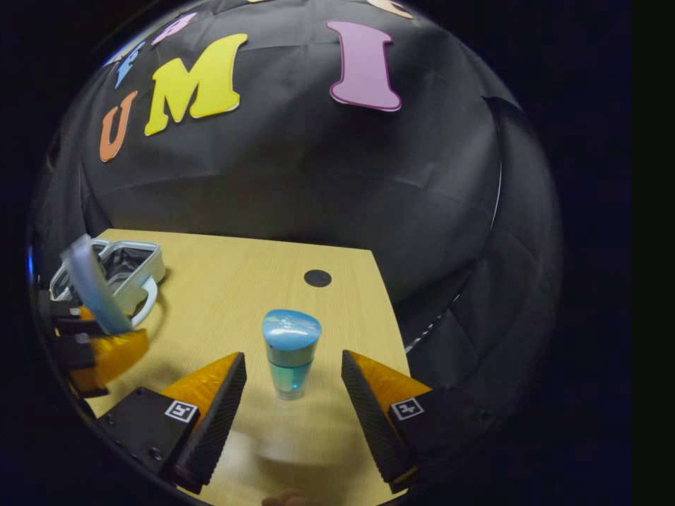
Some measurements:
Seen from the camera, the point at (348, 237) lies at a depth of 0.557 m.
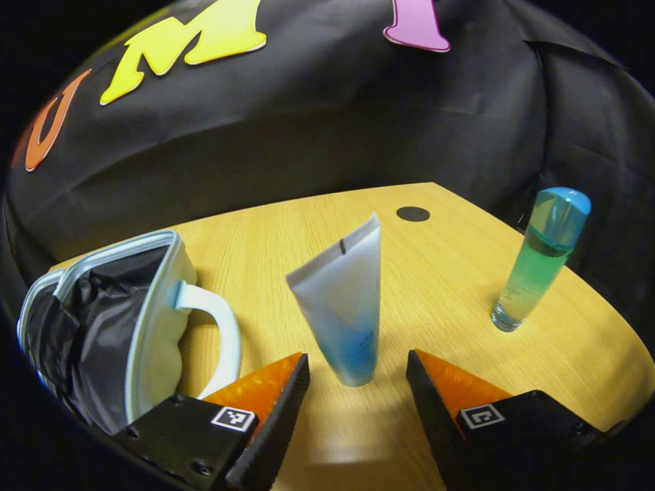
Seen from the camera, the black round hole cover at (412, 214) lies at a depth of 0.340 m.
